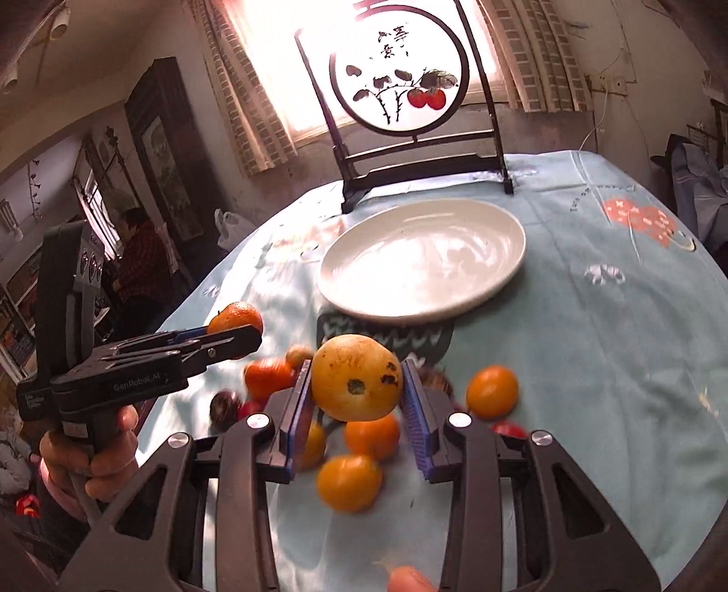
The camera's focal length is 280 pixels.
pixel column 340, row 229 distance from viewpoint (millimetres) = 511
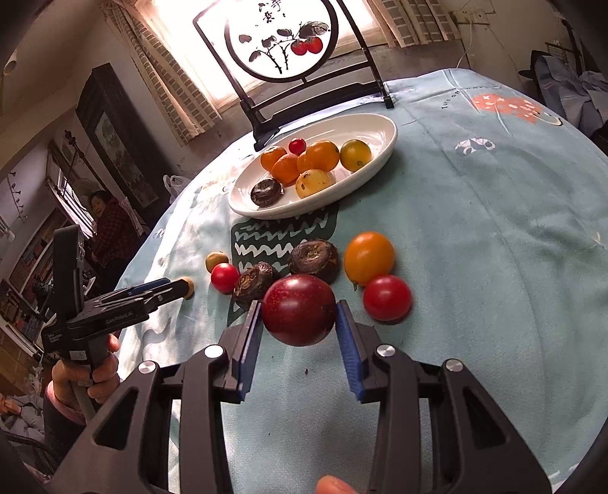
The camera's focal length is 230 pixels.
pixel column 277, row 204 distance from viewpoint (millimetres) = 296
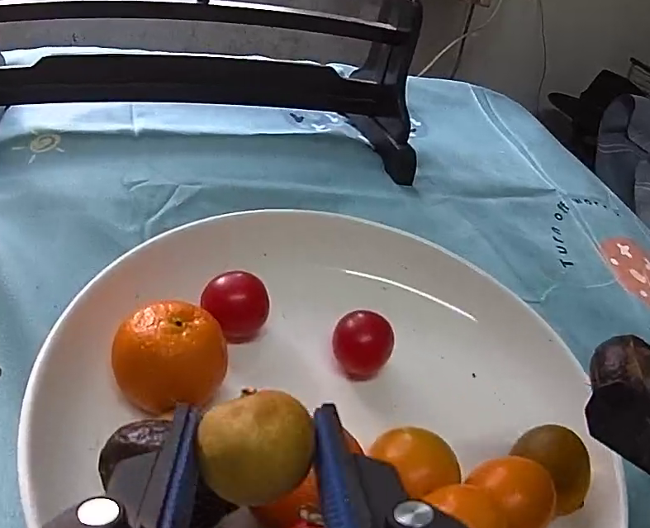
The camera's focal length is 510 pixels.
pixel column 647, row 167 distance from viewpoint (millimetres) = 946
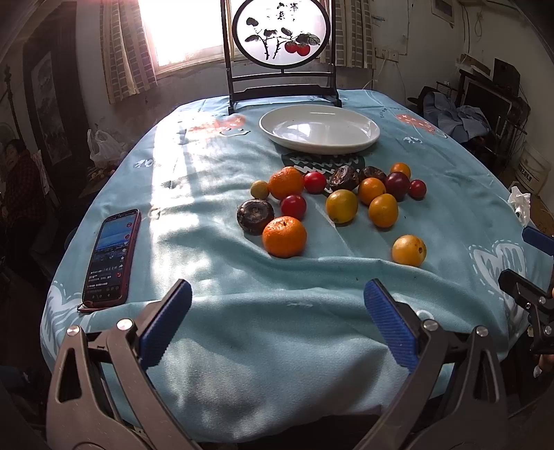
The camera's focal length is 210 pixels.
pixel column 230, row 309 distance from viewpoint (millimetres) = 155
